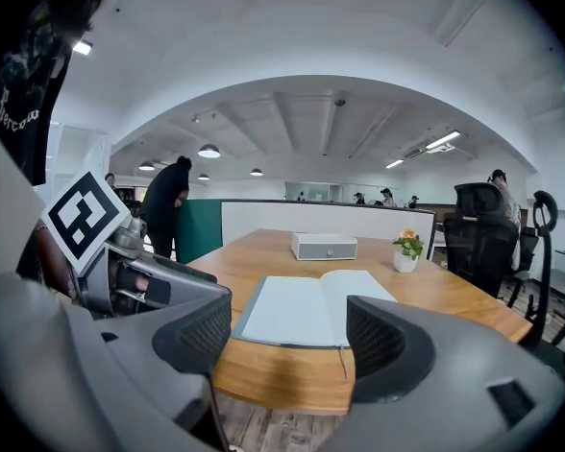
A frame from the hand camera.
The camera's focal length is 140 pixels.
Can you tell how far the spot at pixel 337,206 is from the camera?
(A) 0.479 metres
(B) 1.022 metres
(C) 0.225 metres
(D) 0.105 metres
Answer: B
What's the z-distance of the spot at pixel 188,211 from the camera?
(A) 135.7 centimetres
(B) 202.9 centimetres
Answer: A
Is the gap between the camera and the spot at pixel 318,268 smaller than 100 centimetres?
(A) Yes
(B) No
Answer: A
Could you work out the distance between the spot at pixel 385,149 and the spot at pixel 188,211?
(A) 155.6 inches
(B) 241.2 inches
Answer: B
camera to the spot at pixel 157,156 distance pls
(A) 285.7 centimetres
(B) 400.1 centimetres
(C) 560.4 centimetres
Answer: B
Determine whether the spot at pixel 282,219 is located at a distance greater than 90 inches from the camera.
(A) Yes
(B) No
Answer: B
